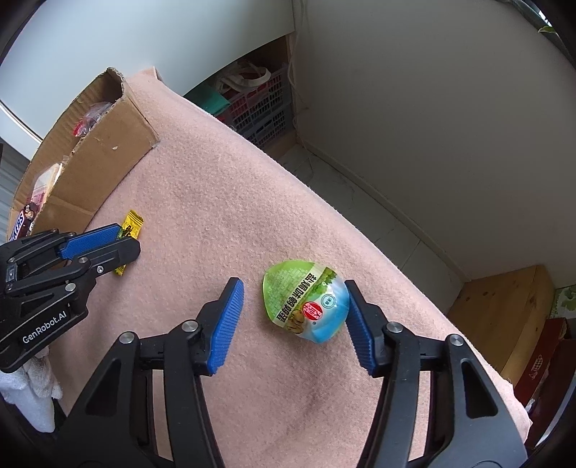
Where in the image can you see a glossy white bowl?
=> glossy white bowl not found
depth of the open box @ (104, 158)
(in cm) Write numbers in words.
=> thirteen centimetres
